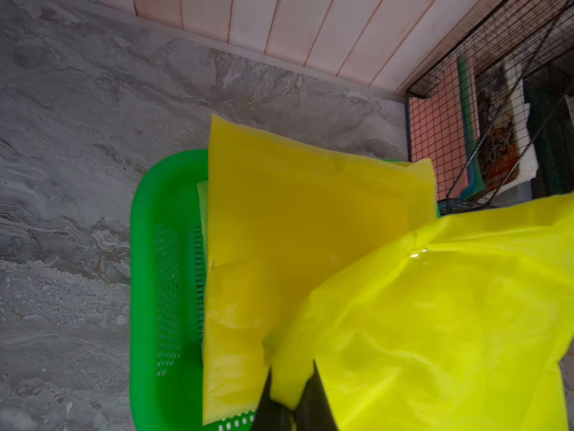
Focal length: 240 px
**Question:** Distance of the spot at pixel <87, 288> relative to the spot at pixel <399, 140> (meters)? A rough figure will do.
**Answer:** 0.53 meters

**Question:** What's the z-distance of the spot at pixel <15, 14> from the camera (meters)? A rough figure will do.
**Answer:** 0.31 meters

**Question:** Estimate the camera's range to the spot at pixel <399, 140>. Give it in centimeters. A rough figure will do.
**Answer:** 47 centimeters

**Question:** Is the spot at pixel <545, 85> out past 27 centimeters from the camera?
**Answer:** yes

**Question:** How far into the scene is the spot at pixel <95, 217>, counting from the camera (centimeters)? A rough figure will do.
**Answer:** 29 centimeters

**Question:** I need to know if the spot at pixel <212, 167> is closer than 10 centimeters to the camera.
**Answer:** no

